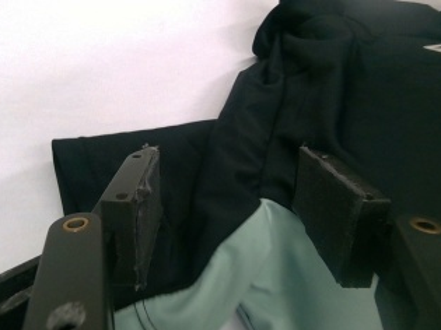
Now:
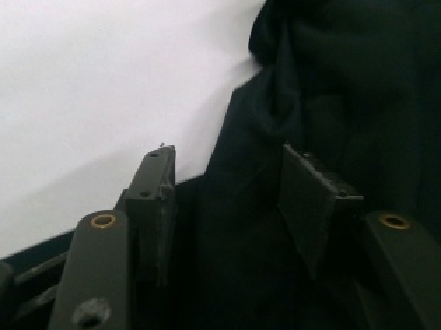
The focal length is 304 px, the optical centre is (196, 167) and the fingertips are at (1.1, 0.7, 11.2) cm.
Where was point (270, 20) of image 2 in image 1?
[268, 31]
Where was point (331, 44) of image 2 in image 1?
[305, 48]
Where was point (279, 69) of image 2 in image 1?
[271, 60]
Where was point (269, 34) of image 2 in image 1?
[266, 39]
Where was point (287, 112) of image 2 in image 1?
[274, 83]
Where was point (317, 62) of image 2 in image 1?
[296, 57]
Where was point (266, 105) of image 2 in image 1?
[261, 80]
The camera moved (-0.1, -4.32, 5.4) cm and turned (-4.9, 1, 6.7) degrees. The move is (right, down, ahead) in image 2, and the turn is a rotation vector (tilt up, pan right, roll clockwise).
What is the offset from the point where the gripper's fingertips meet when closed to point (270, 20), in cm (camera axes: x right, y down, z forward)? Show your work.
In image 1: (268, 31)
Lens distortion: small
Corrected for the turn = (268, 31) rotated by (4.9, -1, -6.7) degrees = (247, -9)
Shift in y = -9 − 20 = -29 px
Pixels from centre = -9 − 167 = -176 px
Depth = (focal length × move down − pixels from centre × move ahead) ÷ shift = (304 × (-4.32) − (-176) × 5.4) ÷ (-29) = (-1313.28 − (-950.4)) ÷ (-29) = -362.88 ÷ (-29) = 12.5 cm
Right of the camera = (x − centre x) × depth ÷ focal length = (270 − 196) × 12.5 ÷ 304 = 3.0 cm
Down from the camera = (y − centre y) × depth ÷ focal length = (20 − 167) × 12.5 ÷ 304 = -6.0 cm
From the fingertips = (right, down, depth) − fingertips = (3.0, -6.0, 12.5) − (1.1, 0.7, 11.2) = (1.9, -6.7, 1.3) cm
Would closing now pinch that exact spot? no
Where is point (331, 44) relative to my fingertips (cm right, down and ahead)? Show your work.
In image 1: (305, 48)
Lens distortion: small
Corrected for the turn = (305, 48) rotated by (4.9, -1, -6.7) degrees = (287, 6)
Shift in x = 287 − 331 = -44 px
Pixels from centre = 287 − 196 = 91 px
Depth = (focal length × move right − pixels from centre × move ahead) ÷ shift = (304 × (-0.1) − 91 × 5.4) ÷ (-44) = (-30.4 − 491.4) ÷ (-44) = -521.8 ÷ (-44) = 11.9 cm
Right of the camera = (x − centre x) × depth ÷ focal length = (331 − 196) × 11.9 ÷ 304 = 5.3 cm
Down from the camera = (y − centre y) × depth ÷ focal length = (44 − 167) × 11.9 ÷ 304 = -4.8 cm
From the fingertips = (right, down, depth) − fingertips = (5.3, -4.8, 11.9) − (1.1, 0.7, 11.2) = (4.2, -5.5, 0.7) cm
Would closing now pinch that exact spot? no
